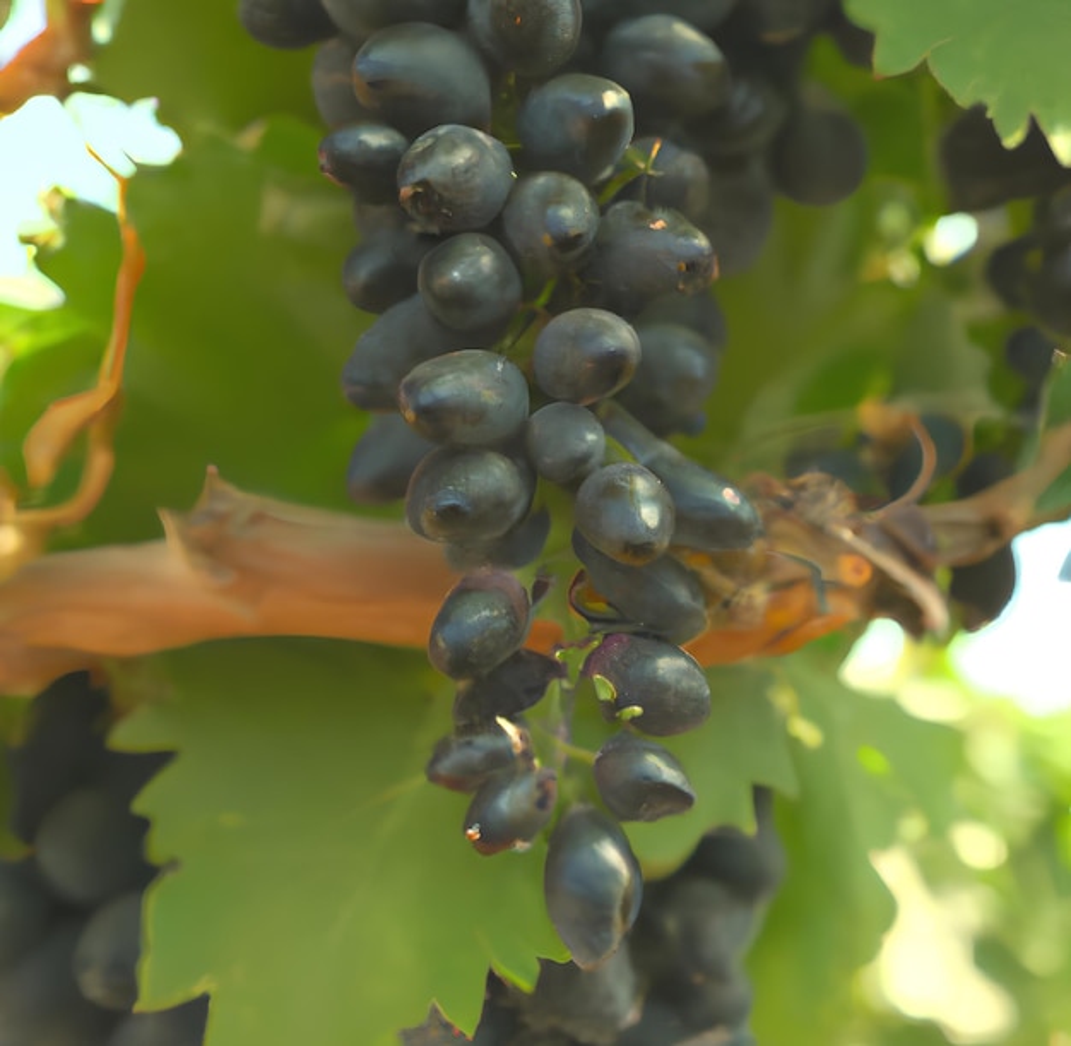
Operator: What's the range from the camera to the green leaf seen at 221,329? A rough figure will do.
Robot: approx. 34 centimetres
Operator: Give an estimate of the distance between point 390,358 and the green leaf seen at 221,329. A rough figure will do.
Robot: approx. 8 centimetres
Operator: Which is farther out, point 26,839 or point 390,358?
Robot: point 26,839
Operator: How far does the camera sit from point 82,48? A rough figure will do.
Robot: approx. 33 centimetres
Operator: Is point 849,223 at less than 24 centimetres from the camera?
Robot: no
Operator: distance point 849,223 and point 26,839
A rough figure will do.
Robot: approx. 19 centimetres
